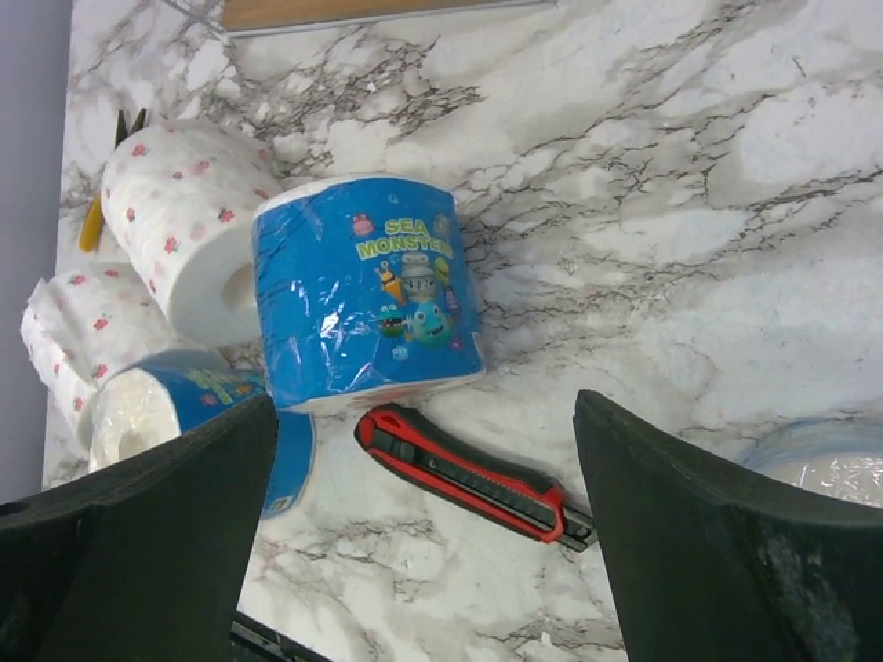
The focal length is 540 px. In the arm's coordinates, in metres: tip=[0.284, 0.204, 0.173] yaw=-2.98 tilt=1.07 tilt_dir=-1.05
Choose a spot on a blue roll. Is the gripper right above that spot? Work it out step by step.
Blue roll: at (363, 286)
Spot straight below the gripper: (599, 394)
Error right in the picture ≈ -0.073 m
Error up in the picture ≈ 0.049 m
Picture right, in the arm's axes = (cos(yaw), sin(yaw)) = (cos(-2.98), sin(-2.98)) = (-0.987, -0.161)
Picture up, in the arm's axes = (-sin(yaw), cos(yaw)) = (0.161, -0.987)
Move = error right × picture right + error up × picture up = -0.073 × (-0.987, -0.161) + 0.049 × (0.161, -0.987) = (0.080, -0.037) m
Goal = tip + move = (0.284, 0.204) + (0.080, -0.037) = (0.364, 0.167) m
Length of the move = √(0.080² + (-0.037)²) = 0.088 m
Lined up (within 0.02 m)? 0.088 ≥ 0.02, so no
